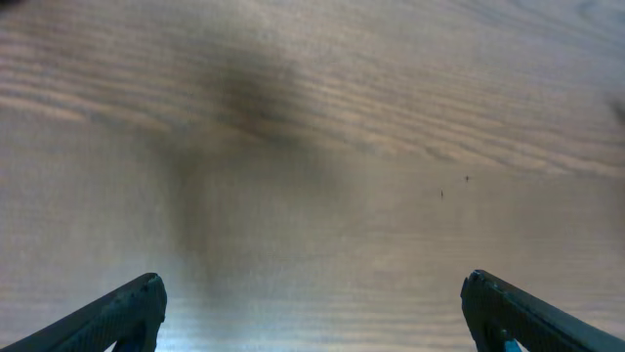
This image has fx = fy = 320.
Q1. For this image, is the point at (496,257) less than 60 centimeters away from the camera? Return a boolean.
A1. true

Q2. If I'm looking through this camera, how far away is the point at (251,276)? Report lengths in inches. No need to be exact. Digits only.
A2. 10

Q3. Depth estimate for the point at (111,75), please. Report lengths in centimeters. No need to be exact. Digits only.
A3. 25

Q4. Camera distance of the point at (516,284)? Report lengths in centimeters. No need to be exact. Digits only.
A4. 32

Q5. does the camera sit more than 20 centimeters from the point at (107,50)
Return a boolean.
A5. true

